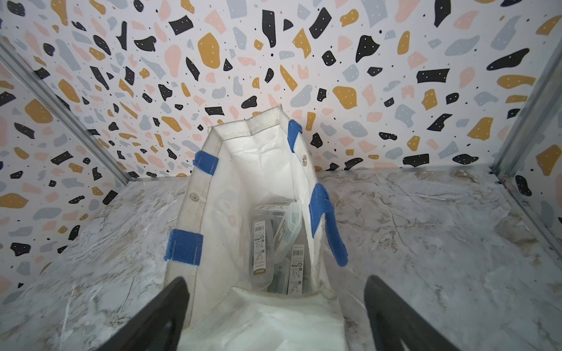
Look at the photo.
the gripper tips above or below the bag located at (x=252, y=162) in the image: Below.
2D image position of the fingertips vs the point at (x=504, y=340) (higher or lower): Higher.
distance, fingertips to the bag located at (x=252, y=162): 319 mm.
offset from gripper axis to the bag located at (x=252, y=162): 53 mm left, then 72 mm down.
